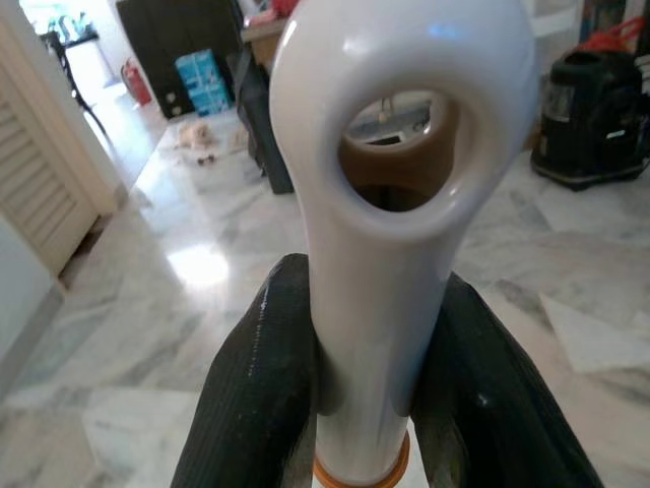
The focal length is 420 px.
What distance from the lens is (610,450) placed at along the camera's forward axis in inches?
30.69

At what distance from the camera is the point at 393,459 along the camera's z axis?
0.320 feet

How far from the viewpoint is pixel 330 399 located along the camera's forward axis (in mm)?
73

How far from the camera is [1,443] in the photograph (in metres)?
1.054

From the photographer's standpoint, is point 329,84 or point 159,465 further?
point 159,465

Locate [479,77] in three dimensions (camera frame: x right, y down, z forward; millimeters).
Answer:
(26, -28, 71)

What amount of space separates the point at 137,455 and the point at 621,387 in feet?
3.435

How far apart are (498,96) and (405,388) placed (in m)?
0.055

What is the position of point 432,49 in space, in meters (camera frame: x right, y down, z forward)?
(0.016, -0.031, 0.066)

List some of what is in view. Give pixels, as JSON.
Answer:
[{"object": "broom handle", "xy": [391, 203]}]

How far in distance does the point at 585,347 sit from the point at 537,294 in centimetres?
17.6

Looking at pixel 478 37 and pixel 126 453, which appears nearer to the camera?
pixel 478 37

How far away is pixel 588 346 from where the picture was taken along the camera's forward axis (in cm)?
91.0

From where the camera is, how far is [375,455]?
0.296 feet

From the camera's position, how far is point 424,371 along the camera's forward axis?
75 millimetres

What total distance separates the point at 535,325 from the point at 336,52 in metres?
1.056

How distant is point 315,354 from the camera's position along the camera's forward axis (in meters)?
0.065

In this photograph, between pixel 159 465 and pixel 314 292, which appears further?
pixel 159 465
